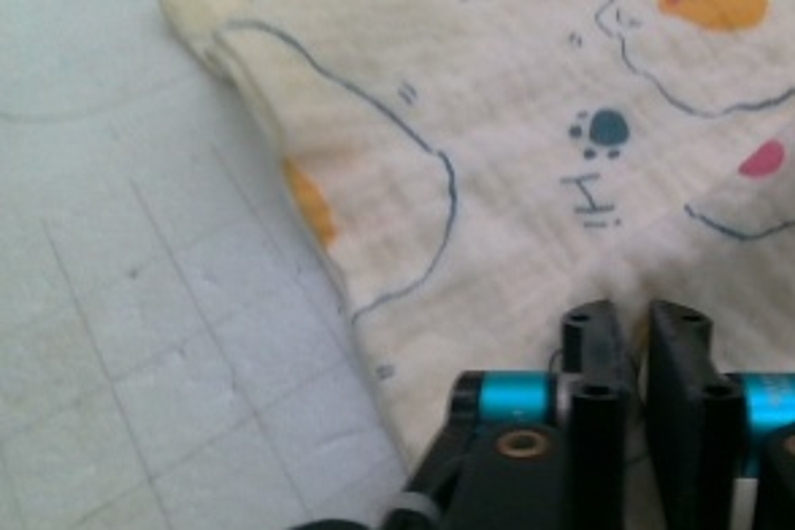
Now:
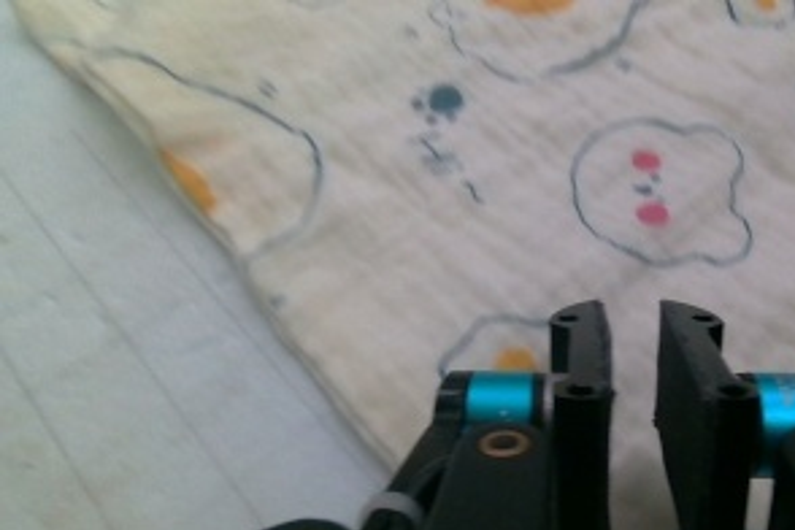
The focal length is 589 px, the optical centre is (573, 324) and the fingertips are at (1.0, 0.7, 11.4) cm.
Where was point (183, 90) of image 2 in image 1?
[320, 83]
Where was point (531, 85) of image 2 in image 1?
[711, 122]
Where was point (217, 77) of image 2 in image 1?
[357, 70]
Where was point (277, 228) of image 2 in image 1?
[397, 277]
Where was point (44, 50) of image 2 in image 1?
[189, 47]
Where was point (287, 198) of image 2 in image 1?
[414, 240]
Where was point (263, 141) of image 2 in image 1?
[395, 161]
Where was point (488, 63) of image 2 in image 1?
[662, 88]
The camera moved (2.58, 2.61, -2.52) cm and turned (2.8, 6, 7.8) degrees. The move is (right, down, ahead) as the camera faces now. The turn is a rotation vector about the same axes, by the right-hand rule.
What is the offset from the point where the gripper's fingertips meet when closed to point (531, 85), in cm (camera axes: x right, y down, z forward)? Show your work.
Same point in image 1: (711, 122)
Lens distortion: small
With the camera's turn undone = (711, 122) rotated by (-2.8, -6, -7.8) degrees = (620, 144)
Parallax in x = 620 - 531 = 89 px
Pixels from centre = 620 - 573 = 47 px
Depth = (focal length * move right - pixels from centre * move ahead) / parallax = (589 * 2.58 - 47 * (-2.52)) / 89 = (1519.62 - (-118.44)) / 89 = 1638.06 / 89 = 18.4 cm
Right of the camera = (x - centre x) * depth / focal length = (531 - 573) * 18.4 / 589 = -1.3 cm
Down from the camera = (y - centre y) * depth / focal length = (85 - 324) * 18.4 / 589 = -7.5 cm
From the fingertips = (right, down, depth) - fingertips = (-1.3, -7.5, 18.4) - (1.0, 0.7, 11.4) = (-2.3, -8.2, 7.0) cm
Between the fingers? no
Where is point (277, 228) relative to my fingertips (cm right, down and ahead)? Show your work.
Same point in image 1: (397, 277)
Lens distortion: small
With the camera's turn undone = (397, 277) rotated by (-2.8, -6, -7.8) degrees = (325, 334)
Parallax in y = 334 - 228 = 106 px
Pixels from centre = 334 - 324 = 10 px
Depth = (focal length * move down - pixels from centre * move ahead) / parallax = (589 * 2.61 - 10 * (-2.52)) / 106 = (1537.29 - (-25.2)) / 106 = 1562.49 / 106 = 14.7 cm
Right of the camera = (x - centre x) * depth / focal length = (277 - 573) * 14.7 / 589 = -7.4 cm
Down from the camera = (y - centre y) * depth / focal length = (228 - 324) * 14.7 / 589 = -2.4 cm
From the fingertips = (right, down, depth) - fingertips = (-7.4, -2.4, 14.7) - (1.0, 0.7, 11.4) = (-8.4, -3.1, 3.3) cm
Between the fingers? no
